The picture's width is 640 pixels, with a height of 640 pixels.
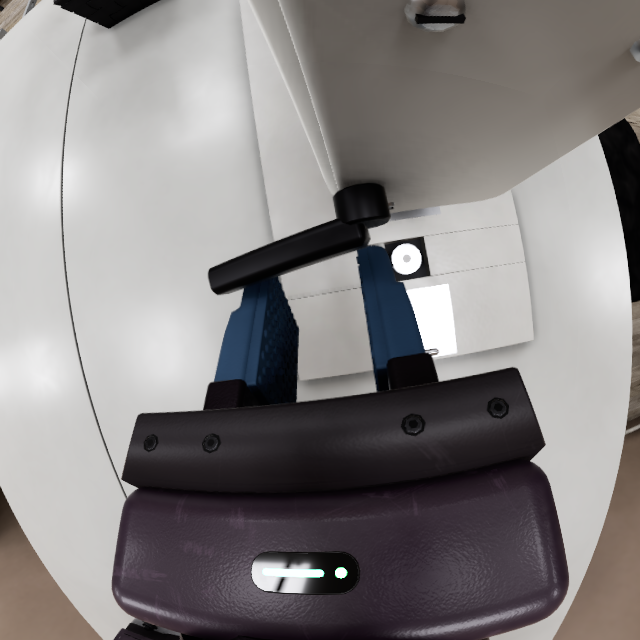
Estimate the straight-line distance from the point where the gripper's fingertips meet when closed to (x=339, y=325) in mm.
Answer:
99

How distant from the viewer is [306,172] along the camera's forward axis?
0.220 m

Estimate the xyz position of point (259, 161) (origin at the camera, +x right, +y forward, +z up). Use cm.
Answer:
(-4.8, 23.7, 12.6)

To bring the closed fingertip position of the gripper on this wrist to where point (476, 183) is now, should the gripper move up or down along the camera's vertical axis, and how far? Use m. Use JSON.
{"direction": "up", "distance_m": 0.036}

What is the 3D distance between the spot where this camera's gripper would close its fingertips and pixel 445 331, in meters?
0.125

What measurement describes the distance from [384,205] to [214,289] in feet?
0.199

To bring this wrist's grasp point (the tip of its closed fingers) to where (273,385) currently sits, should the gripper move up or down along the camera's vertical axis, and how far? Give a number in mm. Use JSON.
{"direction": "down", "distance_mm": 31}

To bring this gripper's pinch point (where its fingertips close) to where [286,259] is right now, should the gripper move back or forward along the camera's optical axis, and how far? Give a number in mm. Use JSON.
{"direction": "back", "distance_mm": 35}

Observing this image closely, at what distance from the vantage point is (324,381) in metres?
0.249

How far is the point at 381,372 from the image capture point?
0.265 ft

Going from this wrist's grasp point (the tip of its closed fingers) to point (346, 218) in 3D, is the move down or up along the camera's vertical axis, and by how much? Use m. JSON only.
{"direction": "up", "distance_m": 0.017}

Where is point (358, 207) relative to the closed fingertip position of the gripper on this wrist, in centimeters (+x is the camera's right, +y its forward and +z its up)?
(0.9, -4.6, 2.0)

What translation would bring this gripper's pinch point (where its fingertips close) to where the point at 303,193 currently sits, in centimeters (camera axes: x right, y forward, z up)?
(-1.4, 9.1, 7.9)

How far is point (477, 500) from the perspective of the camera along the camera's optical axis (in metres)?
0.046

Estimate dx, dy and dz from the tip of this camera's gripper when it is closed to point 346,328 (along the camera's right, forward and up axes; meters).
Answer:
(0.017, 0.097, -0.017)

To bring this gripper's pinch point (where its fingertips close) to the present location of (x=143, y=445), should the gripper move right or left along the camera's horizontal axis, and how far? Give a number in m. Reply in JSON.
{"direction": "left", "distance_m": 0.045}

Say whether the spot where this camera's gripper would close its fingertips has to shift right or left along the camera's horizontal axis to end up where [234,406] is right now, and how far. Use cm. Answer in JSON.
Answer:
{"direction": "left", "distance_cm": 2.3}

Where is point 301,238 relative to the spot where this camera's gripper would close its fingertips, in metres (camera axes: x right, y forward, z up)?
(-0.007, -0.037, 0.013)
